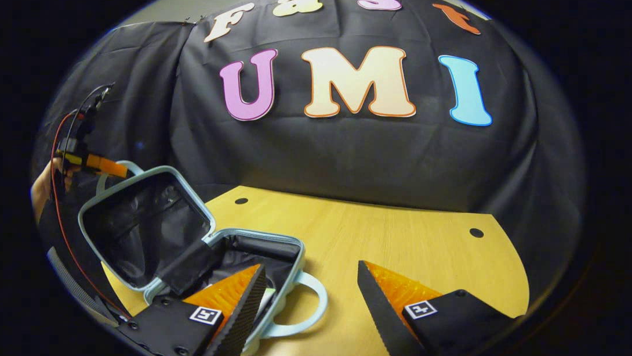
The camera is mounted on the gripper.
Question: Work out how far the small light-blue suitcase located at [291, 252] is from the yellow wooden table located at [402, 234]. [centimetres] Number only.
Answer: 31.1

Question: Measure how far the spot at [330, 169] and the spot at [243, 236] are from each other. [centimetres] Number only.
Answer: 37.2

Question: Roughly how far is the spot at [219, 157] from the spot at [346, 178] in the actual scene in centimetres? Number only.
Answer: 53.7

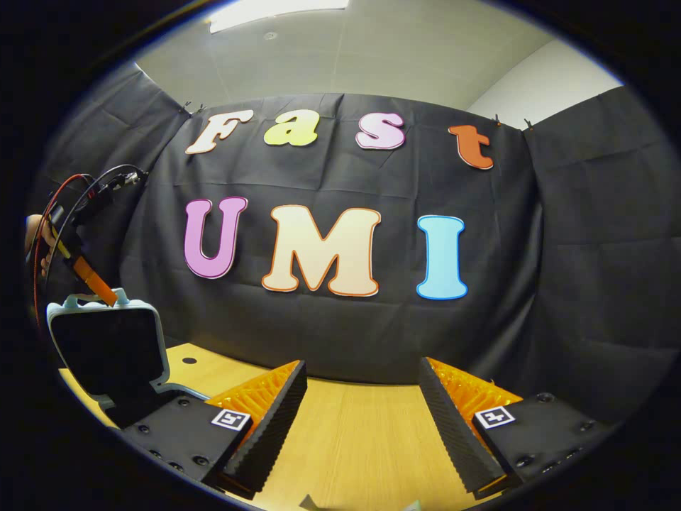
Question: Work out how far the spot at [198, 244] is from the spot at [304, 189]. [centimetres] Number only.
Answer: 41.7

Question: Measure how far the spot at [250, 303] and the spot at [230, 238] are from each other. [centimetres] Number only.
Answer: 23.9

Question: Roughly how far is the spot at [328, 266] from the spot at [195, 180] in the actual scene in centimetres? Number only.
Answer: 66.5

